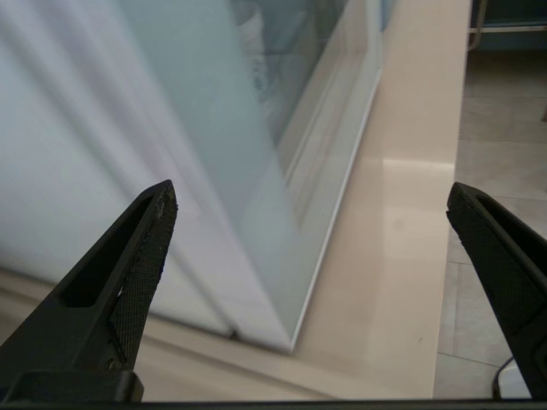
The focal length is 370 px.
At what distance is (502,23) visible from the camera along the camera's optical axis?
175.0 centimetres

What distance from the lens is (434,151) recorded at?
41.4cm

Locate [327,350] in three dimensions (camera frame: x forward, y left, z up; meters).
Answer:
(0.293, -0.043, -0.115)

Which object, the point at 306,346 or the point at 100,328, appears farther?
the point at 306,346

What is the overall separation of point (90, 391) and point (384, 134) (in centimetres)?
43.9

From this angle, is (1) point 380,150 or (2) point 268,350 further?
(1) point 380,150

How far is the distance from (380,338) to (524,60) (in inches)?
90.15

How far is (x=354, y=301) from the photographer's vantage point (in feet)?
1.041

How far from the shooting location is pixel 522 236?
0.311 ft

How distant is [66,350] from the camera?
6.7cm

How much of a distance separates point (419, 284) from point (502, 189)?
1415 mm

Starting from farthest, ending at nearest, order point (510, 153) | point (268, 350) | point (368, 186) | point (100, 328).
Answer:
point (510, 153) > point (368, 186) > point (268, 350) > point (100, 328)

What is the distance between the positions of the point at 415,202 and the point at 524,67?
2103 millimetres

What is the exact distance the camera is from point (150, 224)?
0.104 m

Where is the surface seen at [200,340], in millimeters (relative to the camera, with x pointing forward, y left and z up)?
(297, 59, -108)

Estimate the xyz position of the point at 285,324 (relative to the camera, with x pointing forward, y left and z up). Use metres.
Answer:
(0.252, -0.008, -0.081)

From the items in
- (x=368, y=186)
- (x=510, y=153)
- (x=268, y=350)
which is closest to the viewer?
(x=268, y=350)

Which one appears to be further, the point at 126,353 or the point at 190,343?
the point at 190,343

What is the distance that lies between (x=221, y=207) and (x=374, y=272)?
209mm

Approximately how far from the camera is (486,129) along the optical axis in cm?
171.1

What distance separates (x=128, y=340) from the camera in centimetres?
8.6

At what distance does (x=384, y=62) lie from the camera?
56.3cm

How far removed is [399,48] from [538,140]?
1414 mm
